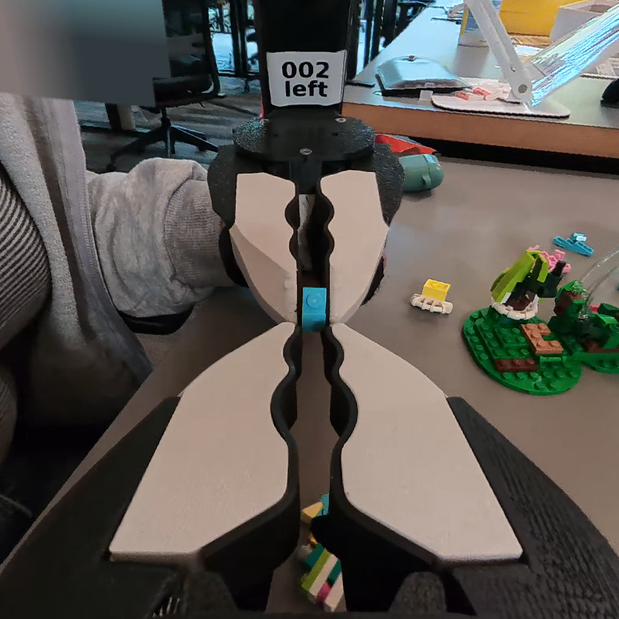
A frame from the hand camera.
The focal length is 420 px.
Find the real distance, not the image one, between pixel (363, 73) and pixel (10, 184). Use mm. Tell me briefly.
634 mm
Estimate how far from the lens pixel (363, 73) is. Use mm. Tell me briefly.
Pixel (363, 73) sits about 742 mm away.
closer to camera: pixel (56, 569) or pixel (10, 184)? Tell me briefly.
Pixel (56, 569) sits closer.
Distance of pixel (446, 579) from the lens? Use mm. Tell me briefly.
That's 57 mm.
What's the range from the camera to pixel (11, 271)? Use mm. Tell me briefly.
About 240 mm from the camera.
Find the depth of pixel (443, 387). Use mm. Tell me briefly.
It's about 238 mm away.
